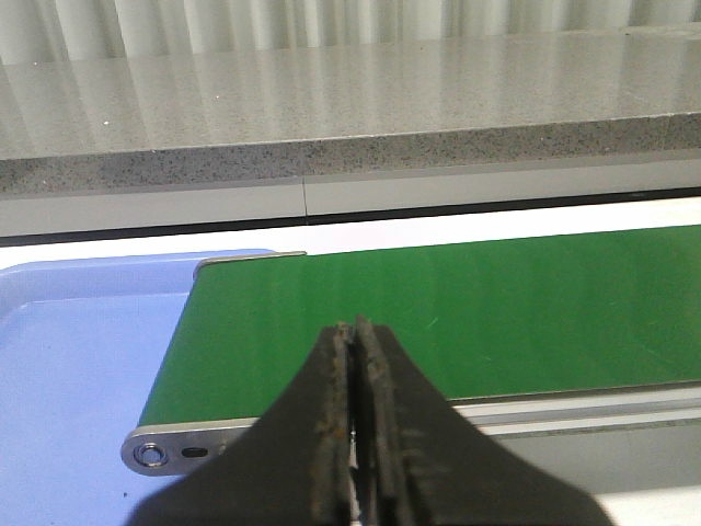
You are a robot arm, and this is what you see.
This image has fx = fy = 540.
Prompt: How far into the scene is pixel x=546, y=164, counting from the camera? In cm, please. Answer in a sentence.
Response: Measured from the camera, pixel x=546, y=164 is 56.5 cm away.

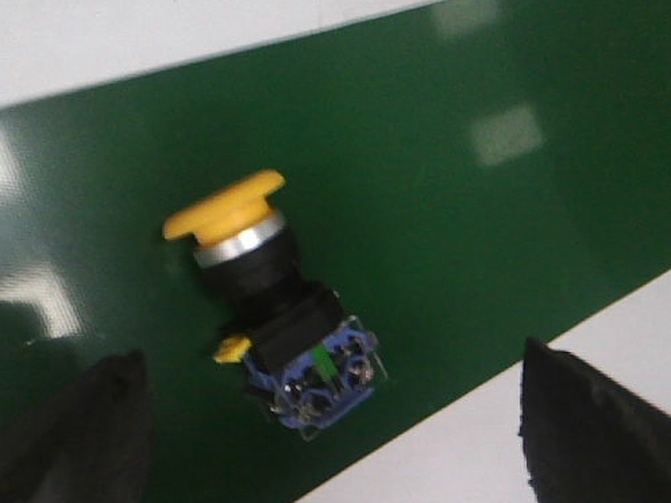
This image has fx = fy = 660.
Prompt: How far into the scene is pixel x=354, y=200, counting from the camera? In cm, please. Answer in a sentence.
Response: Measured from the camera, pixel x=354, y=200 is 21.8 cm away.

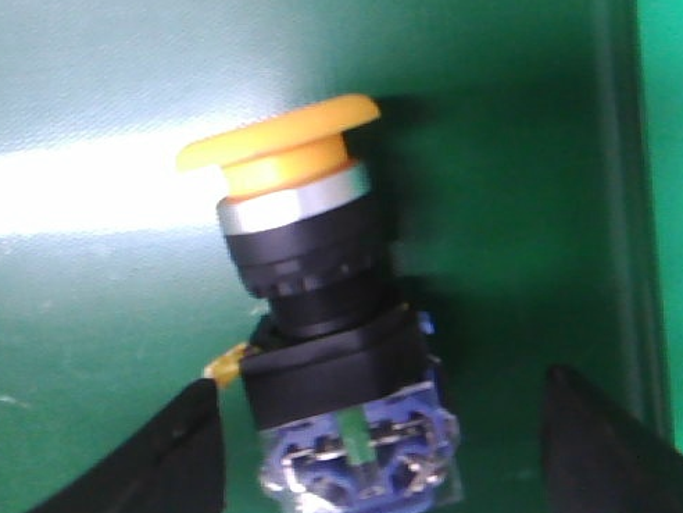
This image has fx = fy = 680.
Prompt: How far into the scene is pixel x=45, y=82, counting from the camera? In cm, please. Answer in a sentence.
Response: Measured from the camera, pixel x=45, y=82 is 14.1 cm away.

